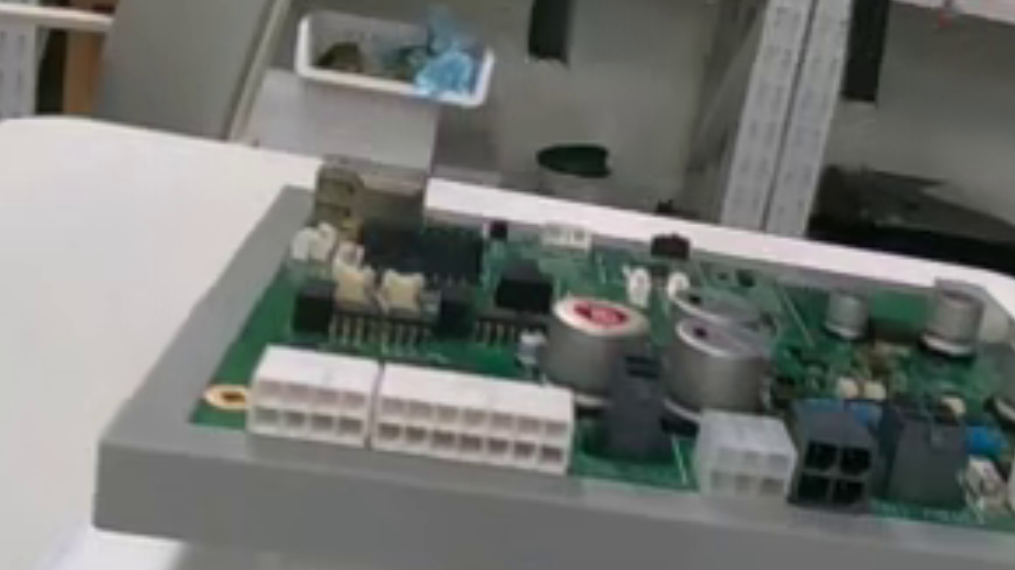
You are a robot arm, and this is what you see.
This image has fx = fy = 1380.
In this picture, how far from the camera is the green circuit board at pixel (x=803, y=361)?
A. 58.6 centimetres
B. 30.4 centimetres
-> B. 30.4 centimetres
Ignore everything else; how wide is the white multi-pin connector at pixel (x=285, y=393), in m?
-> 0.019 metres
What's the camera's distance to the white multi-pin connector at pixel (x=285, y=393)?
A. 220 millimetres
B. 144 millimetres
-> A. 220 millimetres
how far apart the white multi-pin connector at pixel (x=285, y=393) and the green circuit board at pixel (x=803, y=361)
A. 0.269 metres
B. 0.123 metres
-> B. 0.123 metres
